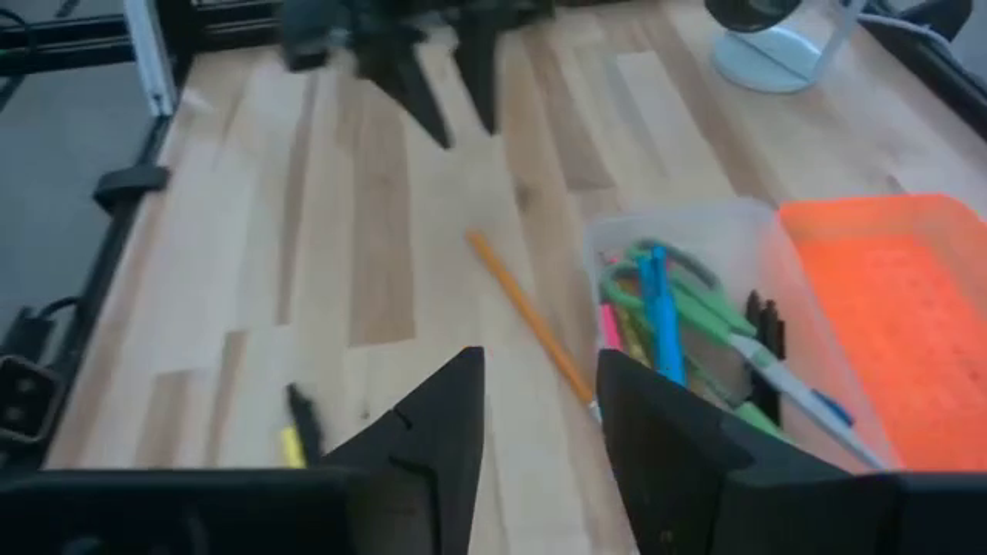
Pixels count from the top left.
Query: Ignoring left-right and up-down, how far ahead of the fingers along the approach axis is the orange pencil at [560, 356] (inches)? Leave out the unit.
Result: 7.5
Query: Relative to the gripper, how far over to the left or right is the orange pencil at [560, 356] (inches)? Leave out the unit. Use signs: + is right.
Result: +1.2
